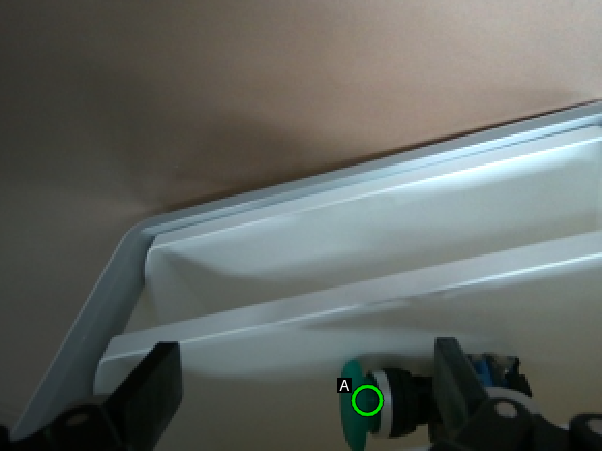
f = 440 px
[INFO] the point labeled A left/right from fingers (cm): 2.3 to the right
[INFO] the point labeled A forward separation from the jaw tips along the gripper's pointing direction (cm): 1.9
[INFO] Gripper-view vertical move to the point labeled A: down
